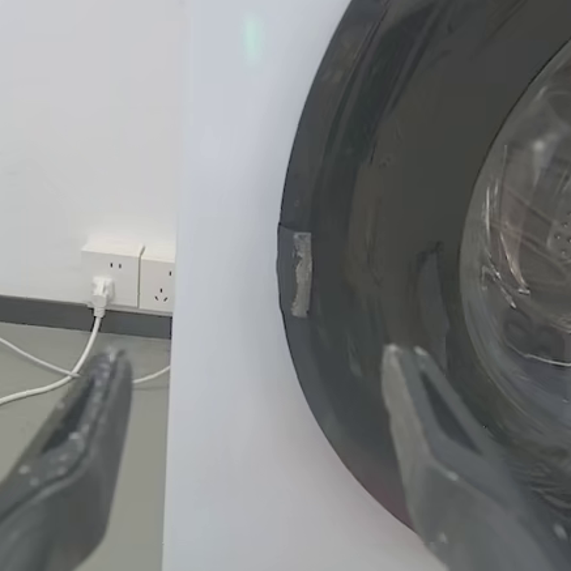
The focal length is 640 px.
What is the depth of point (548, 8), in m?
0.28
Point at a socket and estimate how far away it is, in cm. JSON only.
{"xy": [152, 303], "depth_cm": 110.0}
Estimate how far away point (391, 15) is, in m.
0.27
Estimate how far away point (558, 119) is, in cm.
34.0
